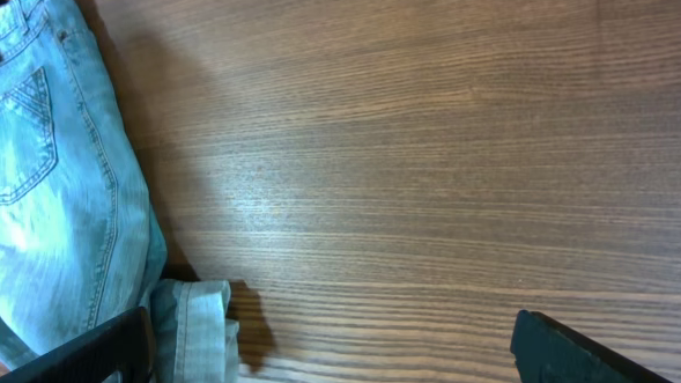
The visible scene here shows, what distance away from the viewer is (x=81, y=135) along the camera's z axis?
33.5cm

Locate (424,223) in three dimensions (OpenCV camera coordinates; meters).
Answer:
(0.057, 0.022, 0.254)

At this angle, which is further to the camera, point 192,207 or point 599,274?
point 192,207

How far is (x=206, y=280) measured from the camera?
30.9 centimetres

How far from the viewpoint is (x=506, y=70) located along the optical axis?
247mm

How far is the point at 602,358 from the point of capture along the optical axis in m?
0.068

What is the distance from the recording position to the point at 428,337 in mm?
246

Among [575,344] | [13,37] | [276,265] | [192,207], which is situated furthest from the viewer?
[13,37]

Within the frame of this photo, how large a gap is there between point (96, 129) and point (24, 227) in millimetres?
109

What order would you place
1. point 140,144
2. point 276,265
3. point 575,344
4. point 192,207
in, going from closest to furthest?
point 575,344 < point 276,265 < point 192,207 < point 140,144

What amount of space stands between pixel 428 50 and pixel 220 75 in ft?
0.586

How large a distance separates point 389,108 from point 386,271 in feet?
0.381

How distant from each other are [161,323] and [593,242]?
0.298 meters

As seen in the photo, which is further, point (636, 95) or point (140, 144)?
point (140, 144)

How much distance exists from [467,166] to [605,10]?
0.415ft

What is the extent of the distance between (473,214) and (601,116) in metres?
0.096

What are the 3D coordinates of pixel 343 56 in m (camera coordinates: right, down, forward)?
(0.003, -0.104, 0.288)

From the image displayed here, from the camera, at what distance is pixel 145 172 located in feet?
1.130

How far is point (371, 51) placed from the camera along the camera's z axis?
11.08 inches

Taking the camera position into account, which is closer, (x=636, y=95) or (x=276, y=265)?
(x=636, y=95)

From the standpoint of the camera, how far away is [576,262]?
222 mm

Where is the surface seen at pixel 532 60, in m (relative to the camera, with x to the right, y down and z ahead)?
(0.125, -0.085, 0.243)

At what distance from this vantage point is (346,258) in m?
0.271
